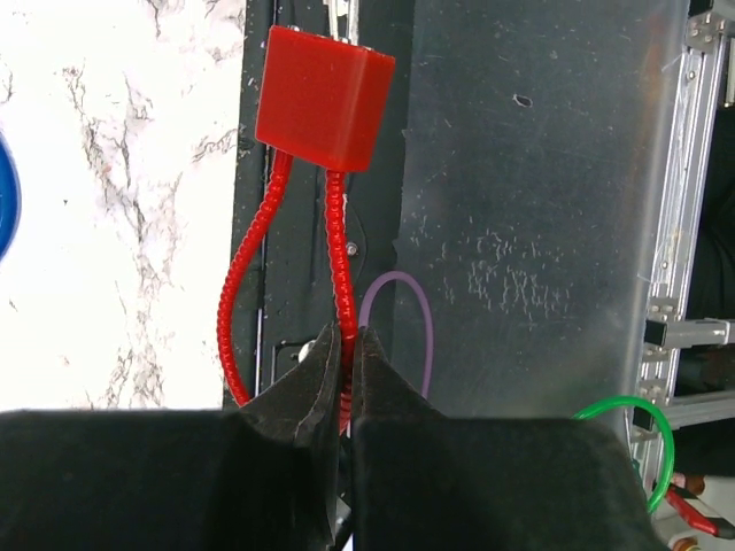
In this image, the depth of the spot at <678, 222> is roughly 59.8 centimeters.
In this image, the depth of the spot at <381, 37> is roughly 39.3 centimeters.
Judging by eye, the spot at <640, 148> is 54.8 centimeters from the camera.
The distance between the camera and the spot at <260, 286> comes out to 38.4 centimeters.
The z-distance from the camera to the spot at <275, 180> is 12.7 centimeters.
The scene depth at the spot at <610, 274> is 55.4 centimeters.
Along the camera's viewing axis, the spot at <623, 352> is 58.5 centimeters out.
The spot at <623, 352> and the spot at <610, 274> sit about 11.1 centimeters from each other.
